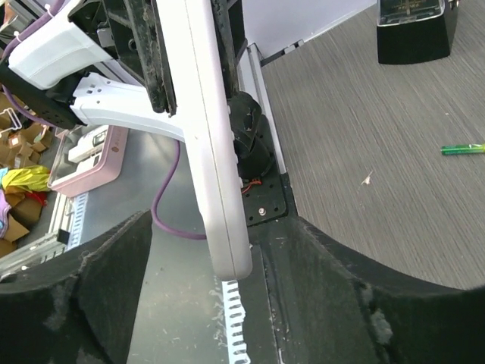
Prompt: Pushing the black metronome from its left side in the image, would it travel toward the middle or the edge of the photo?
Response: The edge

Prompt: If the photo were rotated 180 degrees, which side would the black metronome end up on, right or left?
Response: Left

